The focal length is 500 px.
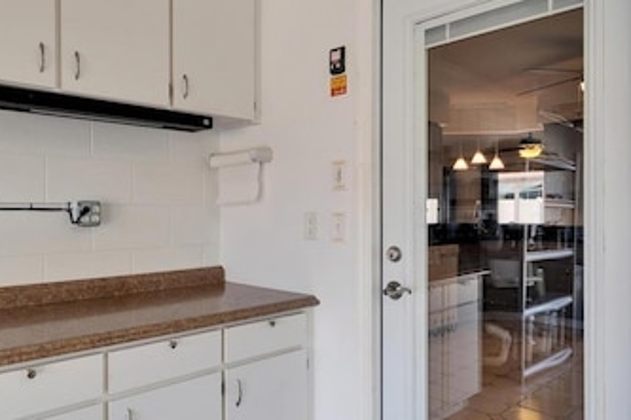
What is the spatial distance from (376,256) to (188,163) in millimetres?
1063

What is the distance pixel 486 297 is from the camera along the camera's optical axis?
2.02 meters

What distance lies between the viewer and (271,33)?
246 cm

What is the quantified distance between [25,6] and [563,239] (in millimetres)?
1958

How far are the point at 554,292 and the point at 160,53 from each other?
1.69 metres

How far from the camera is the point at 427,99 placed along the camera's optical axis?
2.13m

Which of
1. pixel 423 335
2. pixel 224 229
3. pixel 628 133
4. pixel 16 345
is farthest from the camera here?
pixel 224 229

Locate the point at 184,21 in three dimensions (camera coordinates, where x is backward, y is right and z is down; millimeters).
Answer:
(-2106, -576, -814)

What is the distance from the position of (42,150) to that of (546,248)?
76.5 inches

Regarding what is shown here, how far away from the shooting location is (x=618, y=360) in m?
1.69

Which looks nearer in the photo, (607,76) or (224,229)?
(607,76)

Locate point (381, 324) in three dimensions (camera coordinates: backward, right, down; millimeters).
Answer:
(-2182, 251, 480)

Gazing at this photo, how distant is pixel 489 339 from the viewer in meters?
2.01

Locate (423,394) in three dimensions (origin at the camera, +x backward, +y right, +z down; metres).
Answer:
(-2.11, 0.40, 0.74)

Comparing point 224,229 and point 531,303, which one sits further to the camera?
point 224,229

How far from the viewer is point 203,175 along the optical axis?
102 inches

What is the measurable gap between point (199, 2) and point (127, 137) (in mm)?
687

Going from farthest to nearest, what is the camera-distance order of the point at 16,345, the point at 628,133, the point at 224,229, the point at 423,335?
the point at 224,229, the point at 423,335, the point at 628,133, the point at 16,345

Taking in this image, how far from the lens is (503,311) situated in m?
1.98

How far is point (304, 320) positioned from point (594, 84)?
4.37ft

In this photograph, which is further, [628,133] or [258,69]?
[258,69]

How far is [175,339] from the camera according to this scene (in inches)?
66.1

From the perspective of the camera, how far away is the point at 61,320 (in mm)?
1624
